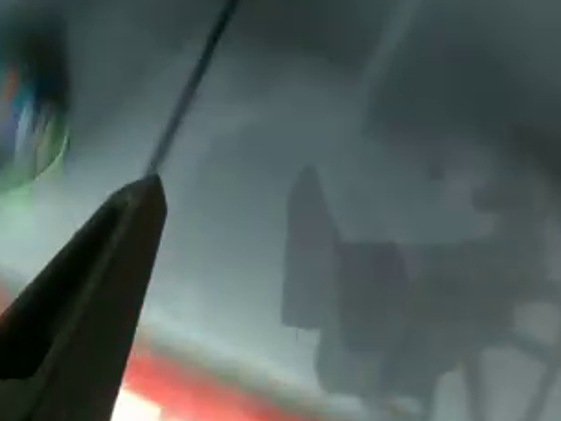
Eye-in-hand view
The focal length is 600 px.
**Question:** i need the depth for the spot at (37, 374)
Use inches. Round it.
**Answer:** around 3 in

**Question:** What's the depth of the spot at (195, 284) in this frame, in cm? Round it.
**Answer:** around 23 cm

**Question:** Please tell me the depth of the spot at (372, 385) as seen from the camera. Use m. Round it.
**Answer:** around 0.22 m

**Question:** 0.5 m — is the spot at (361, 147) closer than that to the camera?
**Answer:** yes

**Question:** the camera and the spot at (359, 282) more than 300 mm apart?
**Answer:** no

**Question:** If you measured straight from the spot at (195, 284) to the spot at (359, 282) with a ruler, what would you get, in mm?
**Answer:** around 62 mm

